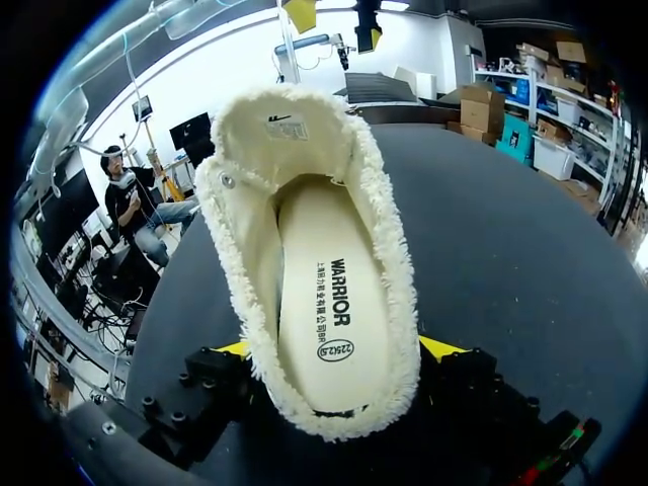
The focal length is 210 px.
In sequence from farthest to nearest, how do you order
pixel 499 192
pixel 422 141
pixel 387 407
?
pixel 422 141 > pixel 499 192 > pixel 387 407

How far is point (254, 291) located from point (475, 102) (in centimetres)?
207.9

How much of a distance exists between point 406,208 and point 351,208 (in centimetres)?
10.4

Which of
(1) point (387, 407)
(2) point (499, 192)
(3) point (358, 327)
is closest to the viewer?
(1) point (387, 407)

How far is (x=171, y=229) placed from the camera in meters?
1.519

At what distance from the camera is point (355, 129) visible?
0.284 feet

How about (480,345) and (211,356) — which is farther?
(480,345)

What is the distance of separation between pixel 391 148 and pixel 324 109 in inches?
14.71

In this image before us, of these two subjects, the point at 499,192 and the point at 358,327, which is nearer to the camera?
the point at 358,327

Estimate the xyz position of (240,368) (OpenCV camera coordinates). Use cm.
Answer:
(-3.7, 4.1, 6.7)

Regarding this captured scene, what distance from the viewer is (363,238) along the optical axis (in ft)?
0.407

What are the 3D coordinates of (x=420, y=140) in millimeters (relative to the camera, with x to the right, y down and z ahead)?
(207, -298, 448)

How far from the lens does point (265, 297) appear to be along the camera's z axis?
95 mm

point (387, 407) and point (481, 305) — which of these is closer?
point (387, 407)

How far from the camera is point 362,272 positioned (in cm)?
11.1

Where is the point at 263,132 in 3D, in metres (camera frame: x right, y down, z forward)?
(-0.038, -0.065, 0.091)

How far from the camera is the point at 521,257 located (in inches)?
5.56

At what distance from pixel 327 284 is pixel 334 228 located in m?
0.038

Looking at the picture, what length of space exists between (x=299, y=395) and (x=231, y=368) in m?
0.026

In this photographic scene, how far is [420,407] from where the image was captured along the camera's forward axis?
0.249 feet

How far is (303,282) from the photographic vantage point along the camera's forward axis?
112 millimetres

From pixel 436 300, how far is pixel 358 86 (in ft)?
9.218

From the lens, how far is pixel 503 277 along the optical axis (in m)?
0.131
